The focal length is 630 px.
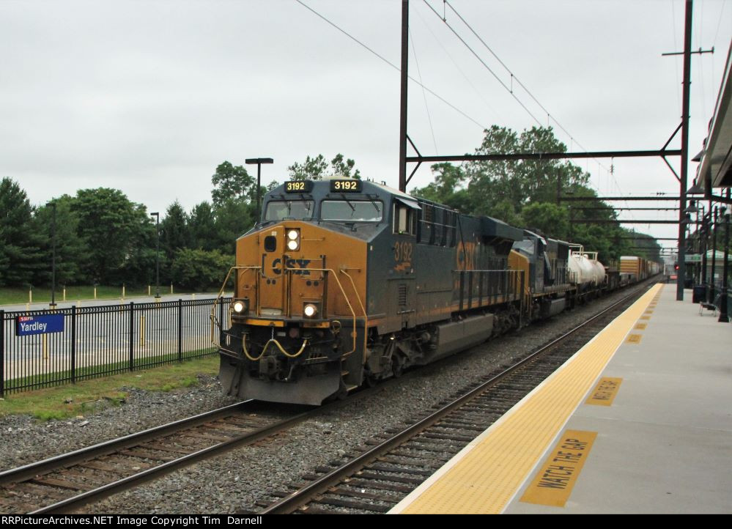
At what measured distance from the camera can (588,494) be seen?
219 inches

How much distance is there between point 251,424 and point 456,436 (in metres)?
2.99

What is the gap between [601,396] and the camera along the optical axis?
10039 millimetres

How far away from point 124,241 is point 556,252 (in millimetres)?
41312

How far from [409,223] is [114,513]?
281 inches

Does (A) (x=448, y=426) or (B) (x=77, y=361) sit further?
(B) (x=77, y=361)

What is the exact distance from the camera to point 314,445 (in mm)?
8281

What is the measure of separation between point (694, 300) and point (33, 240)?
44.8 metres

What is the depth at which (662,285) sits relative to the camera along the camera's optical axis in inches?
2598

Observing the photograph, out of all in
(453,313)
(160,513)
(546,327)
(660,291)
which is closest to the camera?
(160,513)

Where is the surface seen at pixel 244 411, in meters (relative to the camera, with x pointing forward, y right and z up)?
(10.05, -1.94, -2.35)

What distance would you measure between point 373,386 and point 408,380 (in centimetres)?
122

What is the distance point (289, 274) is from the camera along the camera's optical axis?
32.7ft

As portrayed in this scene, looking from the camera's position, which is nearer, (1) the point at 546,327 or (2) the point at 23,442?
(2) the point at 23,442

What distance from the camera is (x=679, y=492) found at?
562 centimetres

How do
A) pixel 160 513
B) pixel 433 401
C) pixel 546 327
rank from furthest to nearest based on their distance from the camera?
pixel 546 327 > pixel 433 401 > pixel 160 513

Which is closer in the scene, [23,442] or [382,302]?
[23,442]

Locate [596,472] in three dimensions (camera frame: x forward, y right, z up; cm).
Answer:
(618, 226, -205)

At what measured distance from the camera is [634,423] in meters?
8.30

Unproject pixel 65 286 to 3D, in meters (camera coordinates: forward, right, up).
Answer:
(49.59, -23.67, -1.76)

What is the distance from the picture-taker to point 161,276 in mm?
55312

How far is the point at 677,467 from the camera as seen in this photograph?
252 inches

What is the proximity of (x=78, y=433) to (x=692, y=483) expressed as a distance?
24.3 ft
